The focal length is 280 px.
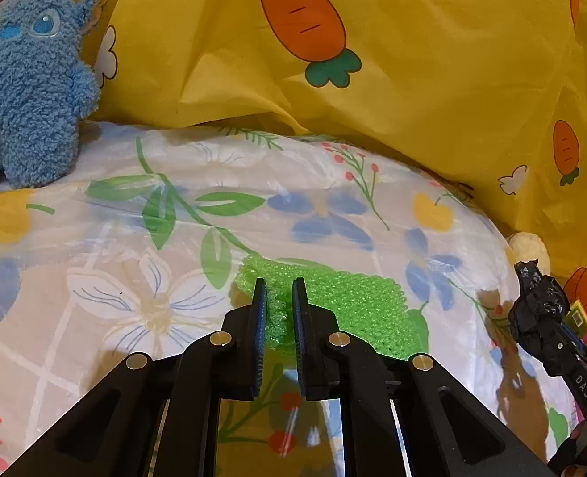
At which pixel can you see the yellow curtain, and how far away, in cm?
(418, 48), 22.2 cm

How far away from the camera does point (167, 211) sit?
0.186 metres

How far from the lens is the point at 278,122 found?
0.299 metres

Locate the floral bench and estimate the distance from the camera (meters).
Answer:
(105, 249), 0.148 meters

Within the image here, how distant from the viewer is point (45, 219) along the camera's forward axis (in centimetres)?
13.3

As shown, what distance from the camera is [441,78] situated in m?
0.233

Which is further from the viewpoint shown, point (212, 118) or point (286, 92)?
point (286, 92)

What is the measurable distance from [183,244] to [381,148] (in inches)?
10.81

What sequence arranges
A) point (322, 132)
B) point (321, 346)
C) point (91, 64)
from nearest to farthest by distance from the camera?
point (321, 346) < point (91, 64) < point (322, 132)

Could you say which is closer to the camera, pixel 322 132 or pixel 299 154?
pixel 299 154

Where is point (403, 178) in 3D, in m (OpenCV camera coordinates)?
(0.145, -0.076, 0.331)

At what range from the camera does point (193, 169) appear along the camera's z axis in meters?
0.222

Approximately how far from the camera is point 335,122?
31.5cm

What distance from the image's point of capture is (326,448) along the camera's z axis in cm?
11.6

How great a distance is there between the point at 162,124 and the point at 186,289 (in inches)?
6.74

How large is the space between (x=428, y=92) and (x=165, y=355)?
344 millimetres

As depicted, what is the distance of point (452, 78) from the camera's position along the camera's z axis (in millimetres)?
225

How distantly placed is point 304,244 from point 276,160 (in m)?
0.099

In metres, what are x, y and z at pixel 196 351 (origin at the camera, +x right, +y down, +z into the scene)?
(-0.028, 0.034, 0.072)
